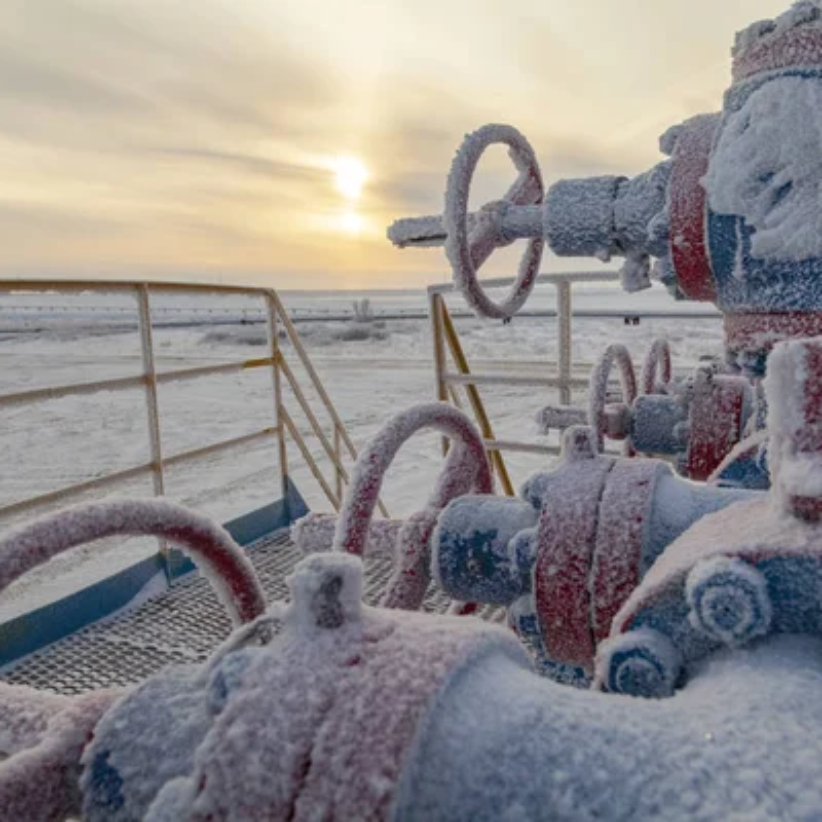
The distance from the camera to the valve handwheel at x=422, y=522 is 170 centimeters.
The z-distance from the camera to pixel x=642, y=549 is 152 centimeters.
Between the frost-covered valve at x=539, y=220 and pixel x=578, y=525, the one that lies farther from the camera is the frost-covered valve at x=539, y=220.
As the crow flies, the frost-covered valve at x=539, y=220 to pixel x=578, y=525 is 112 centimeters.
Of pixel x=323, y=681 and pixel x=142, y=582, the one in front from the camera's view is pixel x=323, y=681.
